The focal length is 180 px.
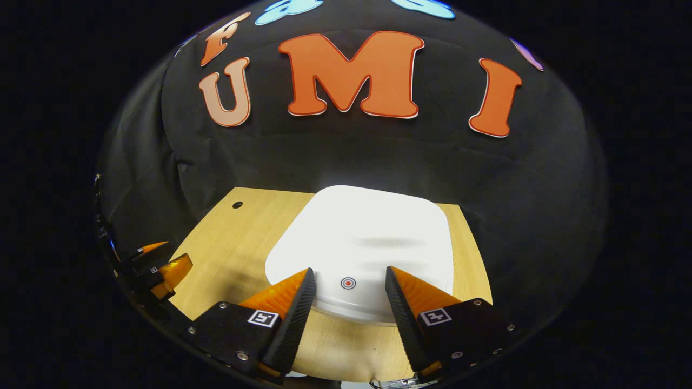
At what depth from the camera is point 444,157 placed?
43.9cm

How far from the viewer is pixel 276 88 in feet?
1.150

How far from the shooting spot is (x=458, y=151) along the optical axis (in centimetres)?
40.7

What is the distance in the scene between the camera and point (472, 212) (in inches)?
22.88

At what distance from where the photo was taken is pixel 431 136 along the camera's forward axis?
15.68 inches

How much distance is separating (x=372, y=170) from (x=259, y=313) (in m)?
0.534

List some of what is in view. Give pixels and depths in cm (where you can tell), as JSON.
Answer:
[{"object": "table", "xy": [227, 254], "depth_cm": 48.5}, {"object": "lid", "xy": [367, 232]}]

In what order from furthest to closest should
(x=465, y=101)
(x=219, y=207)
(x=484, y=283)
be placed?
(x=219, y=207) > (x=484, y=283) > (x=465, y=101)

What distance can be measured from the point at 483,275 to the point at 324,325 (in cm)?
49.4

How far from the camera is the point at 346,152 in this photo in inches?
19.89

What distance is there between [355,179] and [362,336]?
527mm

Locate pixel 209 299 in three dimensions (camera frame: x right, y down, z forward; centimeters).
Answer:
(-39.3, 29.2, 34.1)

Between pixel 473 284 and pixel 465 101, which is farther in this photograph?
pixel 473 284

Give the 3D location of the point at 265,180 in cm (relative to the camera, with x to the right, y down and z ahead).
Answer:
(-33.8, -15.1, 70.7)

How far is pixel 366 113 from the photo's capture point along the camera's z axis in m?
0.387

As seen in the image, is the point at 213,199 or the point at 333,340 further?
the point at 213,199

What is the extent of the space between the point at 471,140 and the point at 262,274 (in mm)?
728

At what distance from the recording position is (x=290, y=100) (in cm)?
38.3
